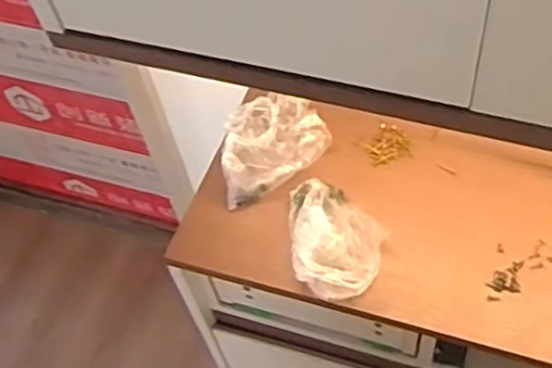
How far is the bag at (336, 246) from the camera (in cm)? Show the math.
Edge pixels: (325, 183), (325, 300)
Actual size ≈ 14.9 cm
Apparent size = 300 - 183 = 117 px
Focal length ≈ 700 px
Distance from the camera = focal length × actual size / apparent size = 700 × 14.9 / 117 = 89.1 cm
